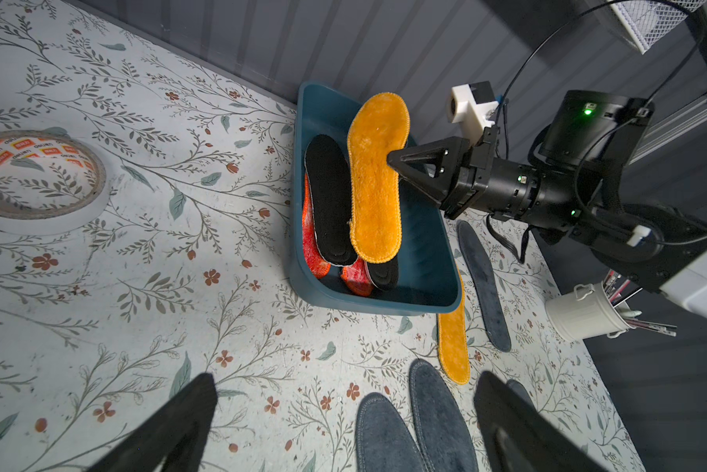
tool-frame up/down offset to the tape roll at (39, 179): up by 21 mm
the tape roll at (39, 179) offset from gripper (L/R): left by 283 mm
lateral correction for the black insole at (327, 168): left by 26 mm
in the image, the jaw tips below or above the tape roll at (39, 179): below
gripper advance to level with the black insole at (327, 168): 354 mm
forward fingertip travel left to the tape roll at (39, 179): 178 mm
